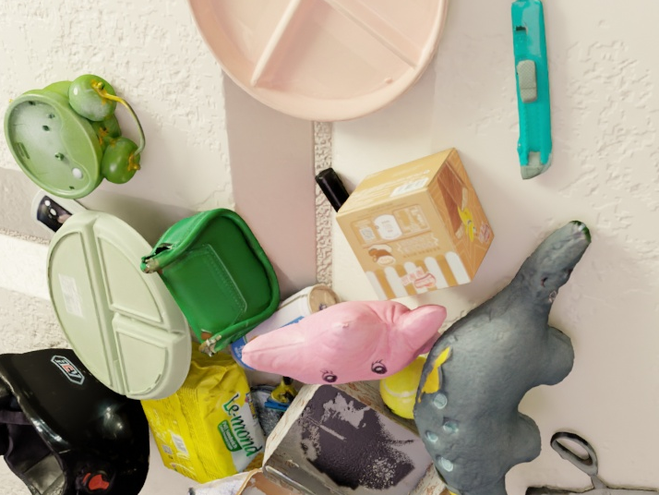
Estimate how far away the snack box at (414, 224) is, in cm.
74.0
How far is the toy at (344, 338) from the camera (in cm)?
79.2
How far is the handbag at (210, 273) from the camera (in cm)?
86.0
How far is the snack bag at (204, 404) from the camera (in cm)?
104.2
